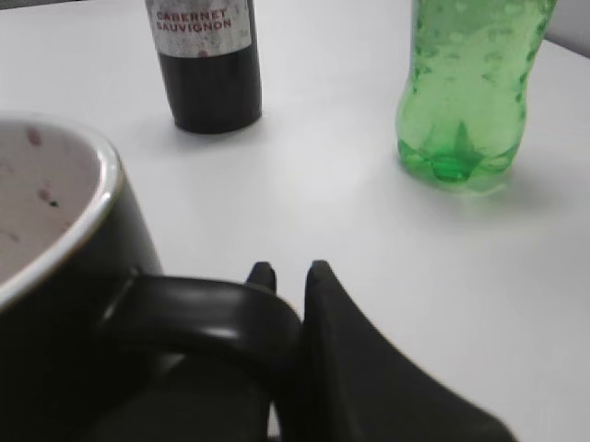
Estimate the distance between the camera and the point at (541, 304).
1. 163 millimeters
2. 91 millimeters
1
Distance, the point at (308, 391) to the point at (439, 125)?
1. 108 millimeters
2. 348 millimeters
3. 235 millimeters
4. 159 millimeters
4
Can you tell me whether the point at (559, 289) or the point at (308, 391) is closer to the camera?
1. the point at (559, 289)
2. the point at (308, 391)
2
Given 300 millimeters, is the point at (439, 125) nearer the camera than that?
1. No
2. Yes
2
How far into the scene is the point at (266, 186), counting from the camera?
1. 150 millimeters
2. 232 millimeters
2
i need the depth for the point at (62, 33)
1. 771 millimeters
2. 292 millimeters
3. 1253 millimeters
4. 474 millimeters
4
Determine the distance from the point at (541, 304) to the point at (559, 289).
11 millimeters
